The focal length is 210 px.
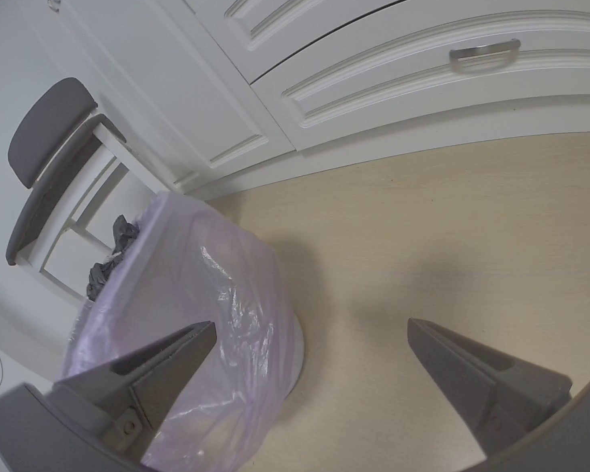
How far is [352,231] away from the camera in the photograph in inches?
13.61

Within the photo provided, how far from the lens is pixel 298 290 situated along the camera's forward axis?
1.122 ft

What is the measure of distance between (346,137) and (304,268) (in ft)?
0.904

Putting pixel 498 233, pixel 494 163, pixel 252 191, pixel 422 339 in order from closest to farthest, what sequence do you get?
pixel 422 339
pixel 498 233
pixel 494 163
pixel 252 191

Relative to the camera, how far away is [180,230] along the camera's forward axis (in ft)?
0.504

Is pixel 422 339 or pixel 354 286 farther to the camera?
pixel 354 286

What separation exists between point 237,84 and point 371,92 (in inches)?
10.61

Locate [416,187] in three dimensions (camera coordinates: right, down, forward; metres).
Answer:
(0.206, -0.080, 0.313)

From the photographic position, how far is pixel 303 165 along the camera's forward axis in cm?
51.4

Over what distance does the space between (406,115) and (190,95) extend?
496 millimetres

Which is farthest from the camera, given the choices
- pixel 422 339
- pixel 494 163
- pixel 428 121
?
pixel 428 121

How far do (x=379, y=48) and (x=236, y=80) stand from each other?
0.931 ft

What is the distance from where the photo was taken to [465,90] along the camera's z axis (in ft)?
0.684

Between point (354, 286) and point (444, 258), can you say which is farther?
point (354, 286)

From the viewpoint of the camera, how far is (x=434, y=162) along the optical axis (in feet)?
1.035

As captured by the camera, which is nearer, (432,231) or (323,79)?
(432,231)

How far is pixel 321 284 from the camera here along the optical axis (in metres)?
0.323

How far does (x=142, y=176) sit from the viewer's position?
0.370 metres

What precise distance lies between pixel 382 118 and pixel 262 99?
0.799ft

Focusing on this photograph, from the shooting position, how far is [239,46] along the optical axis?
0.283m

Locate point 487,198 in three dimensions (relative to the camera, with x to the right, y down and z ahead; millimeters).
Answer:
(275, -50, 224)

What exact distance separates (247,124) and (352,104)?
25.3cm

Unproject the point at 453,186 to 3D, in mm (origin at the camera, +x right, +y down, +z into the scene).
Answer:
(249, -74, 270)
